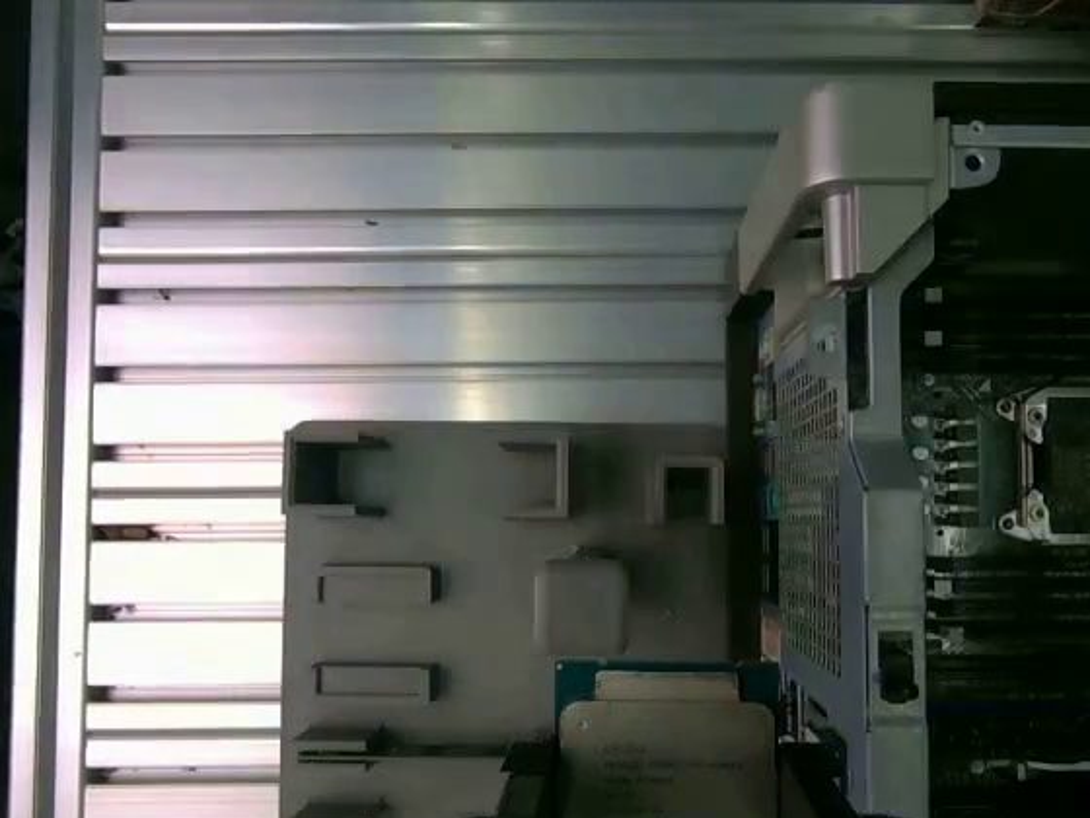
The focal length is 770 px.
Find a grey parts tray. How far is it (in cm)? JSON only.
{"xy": [464, 556], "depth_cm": 37.5}
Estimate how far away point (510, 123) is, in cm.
39.3
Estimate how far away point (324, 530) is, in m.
0.375
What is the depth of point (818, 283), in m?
0.244
